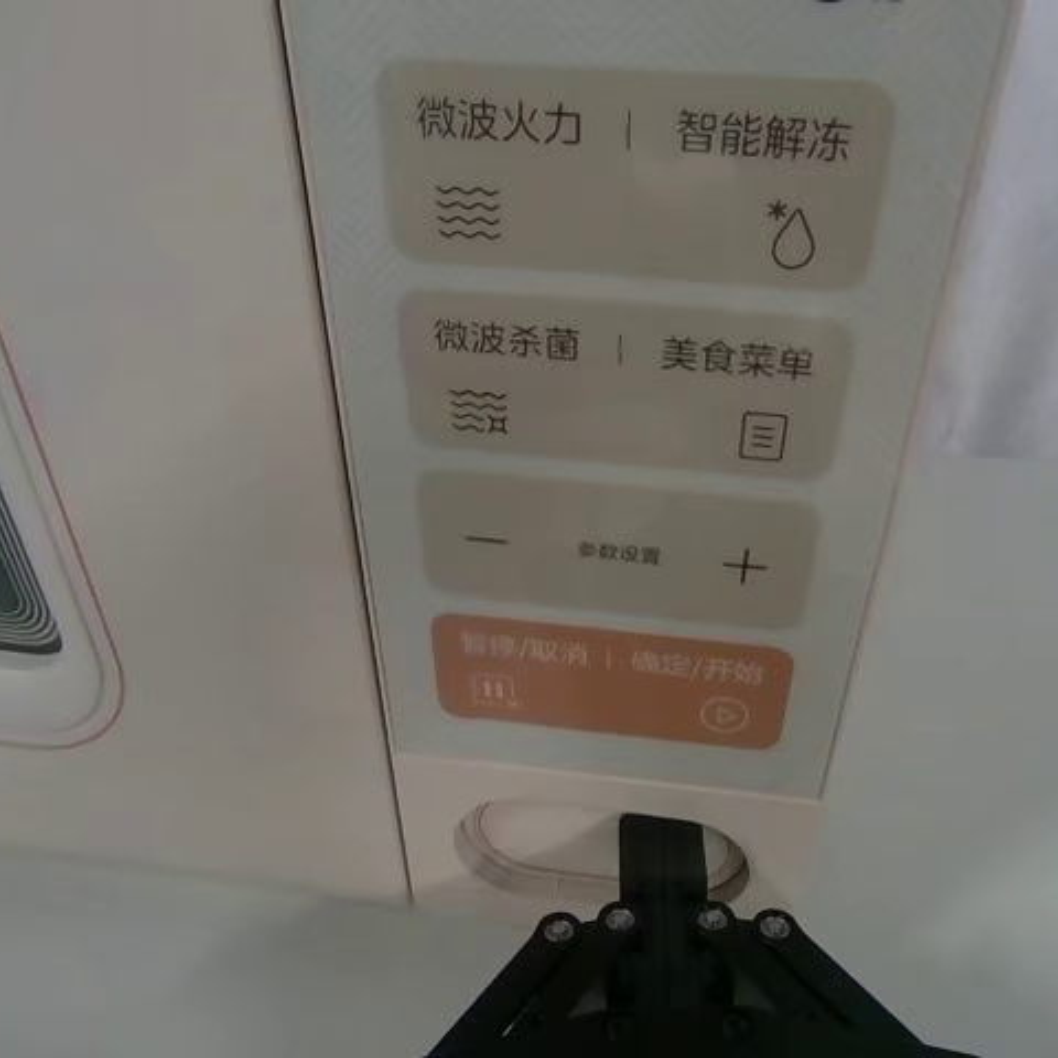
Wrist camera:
Longest visible extent of the orange rectangular button @ <609, 682> in millimeters? Reply in plain English. It comes to about 58 mm.
What's the depth to the orange rectangular button @ <609, 682> in millimeters? Reply in plain English. It's roughly 143 mm from the lens.
